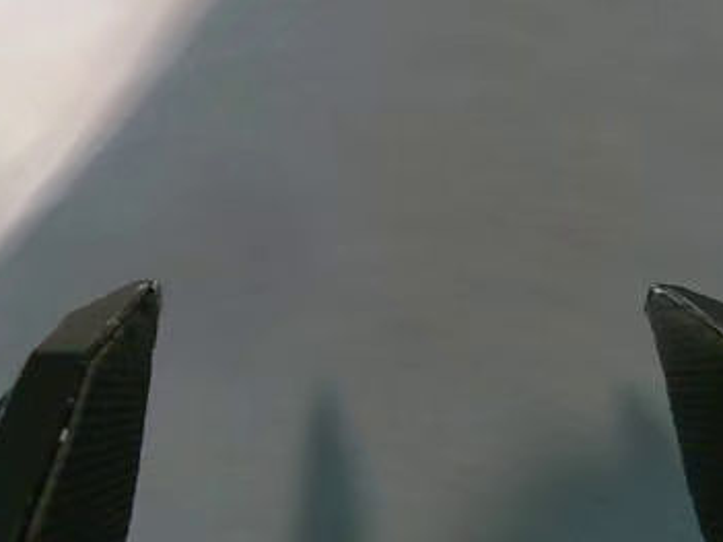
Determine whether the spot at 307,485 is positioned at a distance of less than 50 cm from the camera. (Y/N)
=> Y
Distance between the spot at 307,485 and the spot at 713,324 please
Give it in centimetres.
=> 14.1 cm
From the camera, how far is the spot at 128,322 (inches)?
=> 3.8 in
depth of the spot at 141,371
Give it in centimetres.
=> 10.1 cm
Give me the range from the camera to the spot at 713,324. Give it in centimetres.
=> 9.8 cm
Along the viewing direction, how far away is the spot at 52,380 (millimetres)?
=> 82 mm
